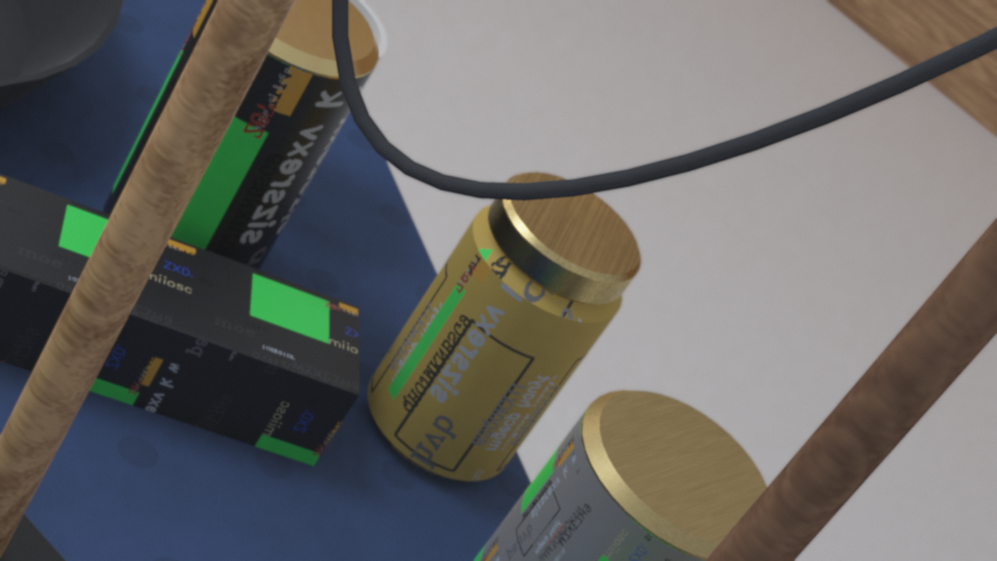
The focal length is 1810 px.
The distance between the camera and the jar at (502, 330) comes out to 65.5cm.
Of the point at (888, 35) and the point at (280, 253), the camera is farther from the point at (888, 35).
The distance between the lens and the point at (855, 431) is 36.3cm.
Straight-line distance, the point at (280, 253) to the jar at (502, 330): 14.3cm.
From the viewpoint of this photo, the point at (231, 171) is 66.6cm away.
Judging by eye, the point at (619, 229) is 67.6cm from the camera.
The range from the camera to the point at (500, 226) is 65.0cm.
